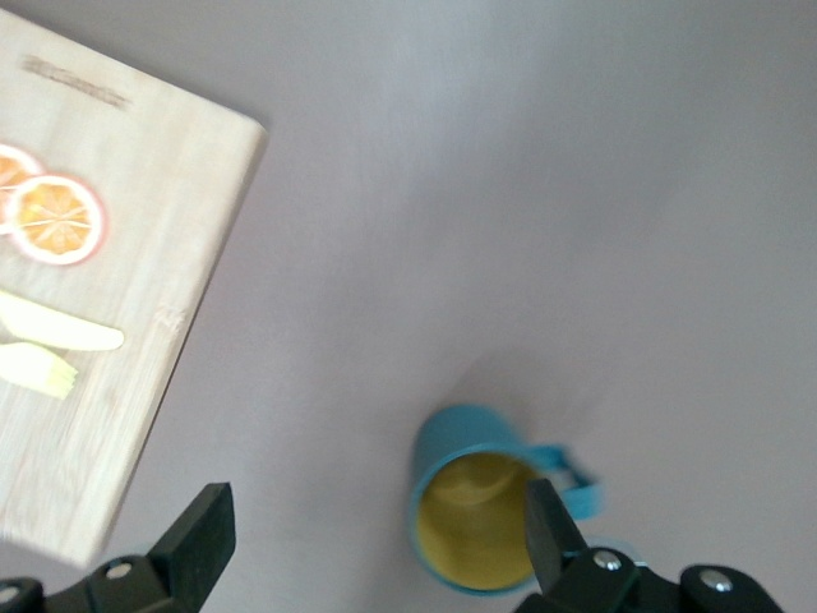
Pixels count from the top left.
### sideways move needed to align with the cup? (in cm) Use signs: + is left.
-5.0

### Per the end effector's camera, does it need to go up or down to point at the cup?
down

